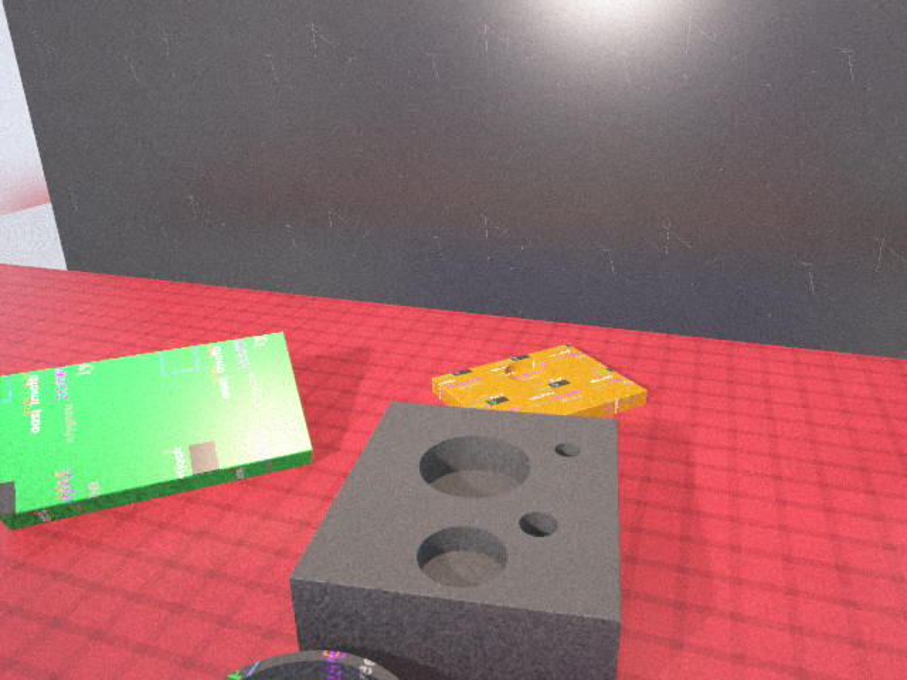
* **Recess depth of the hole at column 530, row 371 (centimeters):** 0.6
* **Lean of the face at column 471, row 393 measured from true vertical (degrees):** 90
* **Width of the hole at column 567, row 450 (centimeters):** 1.3
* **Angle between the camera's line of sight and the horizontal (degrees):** 23
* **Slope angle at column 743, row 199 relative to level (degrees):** 90
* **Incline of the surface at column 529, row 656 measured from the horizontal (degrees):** 90
